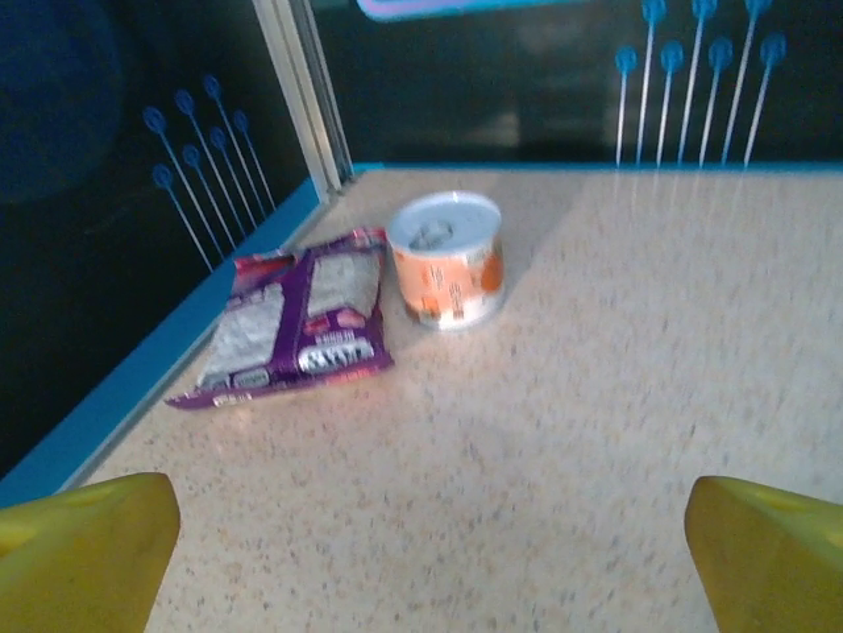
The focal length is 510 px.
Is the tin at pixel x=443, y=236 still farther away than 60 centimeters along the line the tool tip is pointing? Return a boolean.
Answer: False
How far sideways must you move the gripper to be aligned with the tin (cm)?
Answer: right 0.8
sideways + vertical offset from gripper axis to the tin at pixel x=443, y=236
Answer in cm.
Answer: right 0.8 / down 3.1
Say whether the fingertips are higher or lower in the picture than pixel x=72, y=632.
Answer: Higher
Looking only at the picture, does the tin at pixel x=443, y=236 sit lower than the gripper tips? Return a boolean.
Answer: False
